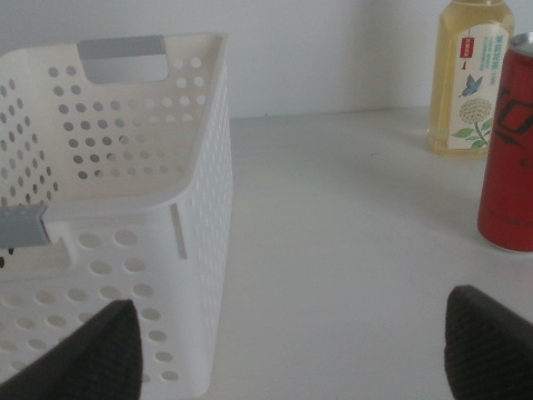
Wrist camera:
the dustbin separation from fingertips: 41 cm.
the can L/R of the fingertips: Right.
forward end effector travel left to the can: 21 cm.
